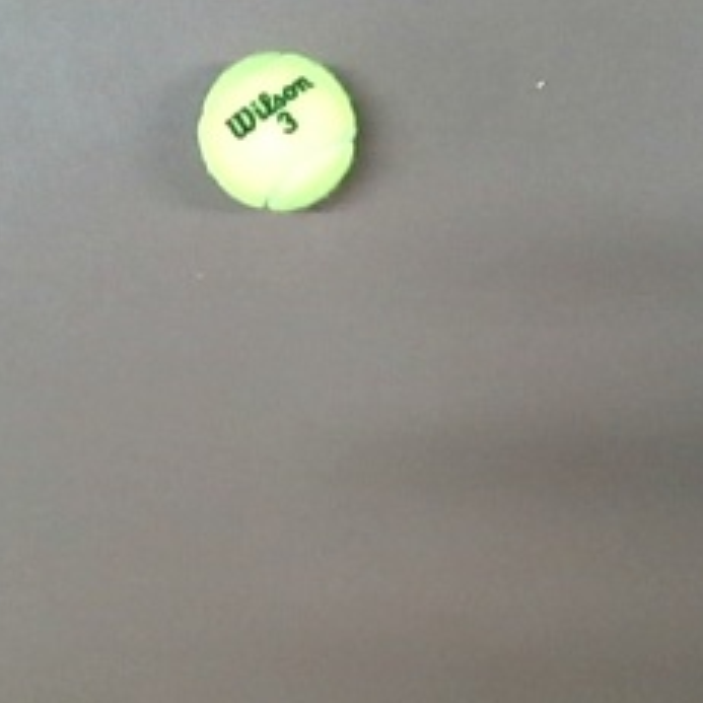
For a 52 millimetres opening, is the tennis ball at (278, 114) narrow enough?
No.
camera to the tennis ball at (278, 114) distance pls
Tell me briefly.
It's 491 millimetres away.
